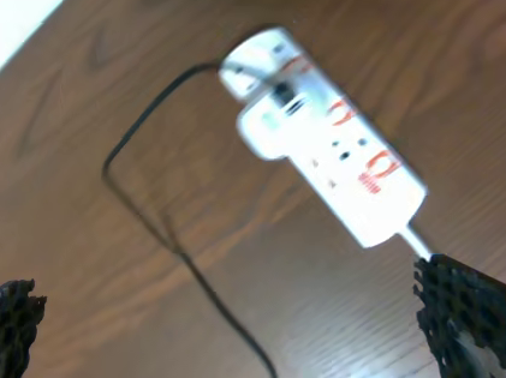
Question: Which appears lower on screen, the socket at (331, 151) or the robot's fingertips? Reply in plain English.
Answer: The robot's fingertips are lower in the shot.

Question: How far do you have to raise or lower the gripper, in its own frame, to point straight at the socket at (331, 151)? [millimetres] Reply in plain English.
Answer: Move 59 mm down.

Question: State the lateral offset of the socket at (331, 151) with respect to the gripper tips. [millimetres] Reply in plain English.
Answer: 98 mm right.

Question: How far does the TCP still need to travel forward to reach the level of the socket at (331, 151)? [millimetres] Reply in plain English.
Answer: Around 231 mm to go.

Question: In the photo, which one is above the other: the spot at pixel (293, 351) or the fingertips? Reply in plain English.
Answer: The fingertips appear above the spot at pixel (293, 351) in the photo.

